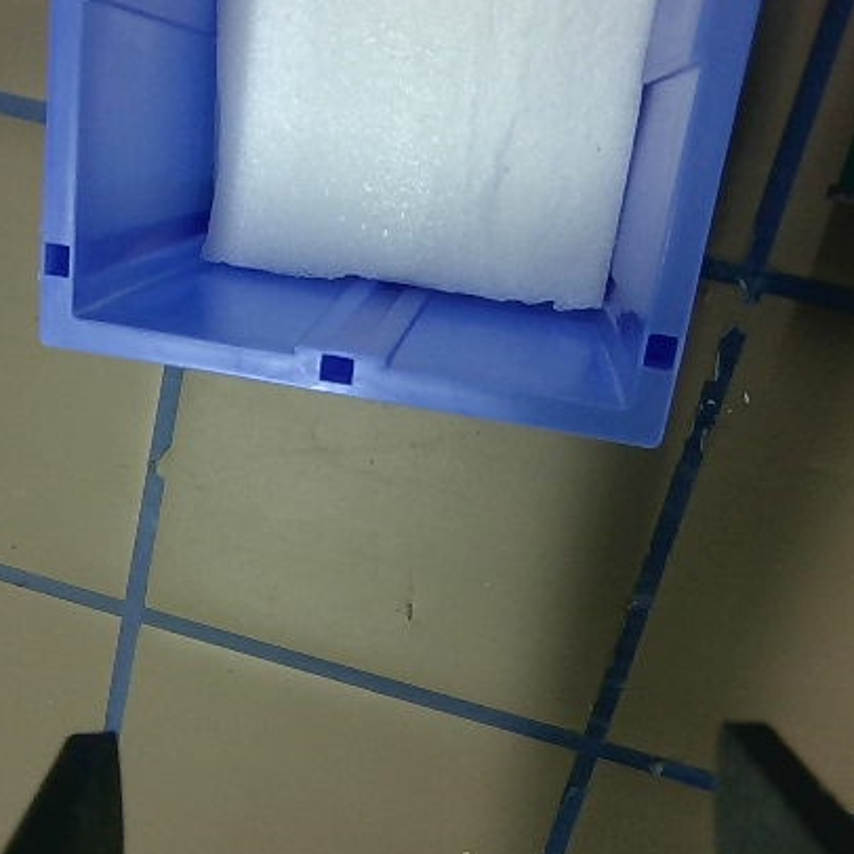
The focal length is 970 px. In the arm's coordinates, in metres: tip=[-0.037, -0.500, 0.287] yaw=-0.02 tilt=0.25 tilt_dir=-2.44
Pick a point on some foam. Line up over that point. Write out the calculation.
Foam: pixel (434, 51)
Where the gripper would land: (482, 358)
Error right in the image ~ -0.021 m
Error up in the image ~ 0.129 m
Image right, in the arm's axes = (cos(yaw), sin(yaw)) = (cos(-0.02), sin(-0.02)) = (1.000, -0.020)
Image up, in the arm's axes = (-sin(yaw), cos(yaw)) = (0.020, 1.000)
Move = error right * image right + error up * image up = -0.021 * (1.000, -0.020) + 0.129 * (0.020, 1.000) = (-0.018, 0.129) m
Target = tip + move = (-0.037, -0.500) + (-0.018, 0.129) = (-0.055, -0.371) m
Length of the move = sqrt((-0.018)**2 + 0.129**2) = 0.130 m
Lined up to begin with (within 0.02 m)? 0.130 >= 0.02, so no
